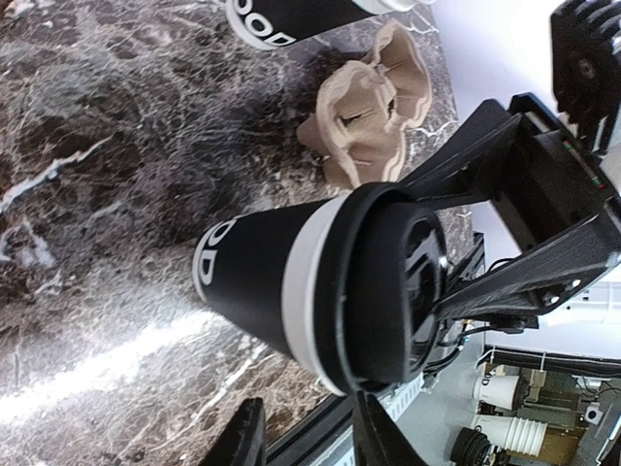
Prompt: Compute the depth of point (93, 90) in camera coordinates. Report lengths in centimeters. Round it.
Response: 14 centimeters

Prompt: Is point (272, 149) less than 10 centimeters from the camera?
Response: No

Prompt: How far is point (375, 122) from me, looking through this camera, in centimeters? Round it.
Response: 28 centimeters

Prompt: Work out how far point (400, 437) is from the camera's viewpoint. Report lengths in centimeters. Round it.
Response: 7 centimeters

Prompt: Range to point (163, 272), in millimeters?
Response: 177 millimeters

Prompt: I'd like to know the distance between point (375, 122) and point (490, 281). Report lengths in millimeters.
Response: 198 millimeters

